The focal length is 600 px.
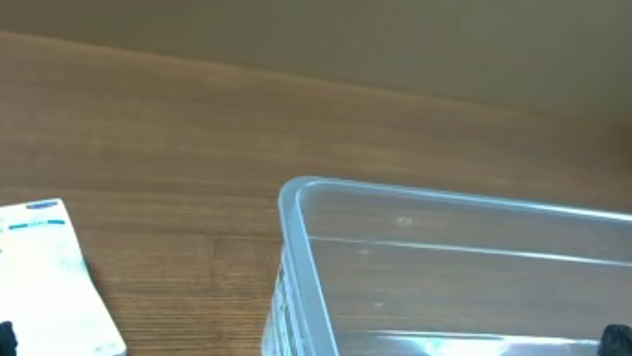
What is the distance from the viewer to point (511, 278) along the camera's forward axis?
14.09 inches

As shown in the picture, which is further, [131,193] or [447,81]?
[447,81]

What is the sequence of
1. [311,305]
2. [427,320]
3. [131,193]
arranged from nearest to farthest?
[311,305]
[427,320]
[131,193]

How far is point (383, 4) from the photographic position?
61.5 cm

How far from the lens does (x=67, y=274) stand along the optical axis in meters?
0.273

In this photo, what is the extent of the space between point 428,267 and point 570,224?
0.269 feet

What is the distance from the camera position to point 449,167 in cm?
55.3

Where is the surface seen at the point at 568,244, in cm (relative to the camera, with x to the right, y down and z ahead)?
(14.5, 3.8, 34.6)

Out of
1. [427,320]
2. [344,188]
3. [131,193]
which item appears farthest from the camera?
[131,193]

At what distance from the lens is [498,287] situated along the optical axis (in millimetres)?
363

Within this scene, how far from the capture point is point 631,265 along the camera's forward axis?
1.201ft

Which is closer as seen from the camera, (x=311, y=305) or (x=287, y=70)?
(x=311, y=305)

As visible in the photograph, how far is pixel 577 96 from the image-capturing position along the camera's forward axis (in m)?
0.751

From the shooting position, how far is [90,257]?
34.1 cm

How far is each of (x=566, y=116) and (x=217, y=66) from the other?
0.447m

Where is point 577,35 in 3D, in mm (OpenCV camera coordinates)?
(308, -168, 694)

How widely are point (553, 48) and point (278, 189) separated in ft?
1.404

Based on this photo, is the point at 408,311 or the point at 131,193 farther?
the point at 131,193

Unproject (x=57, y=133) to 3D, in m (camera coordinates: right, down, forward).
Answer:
(-0.189, -0.033, 0.434)

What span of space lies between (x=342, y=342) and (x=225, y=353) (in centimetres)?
6.8

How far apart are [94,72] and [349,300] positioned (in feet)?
1.075

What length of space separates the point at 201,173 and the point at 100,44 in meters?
0.222

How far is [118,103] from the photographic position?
19.38 inches
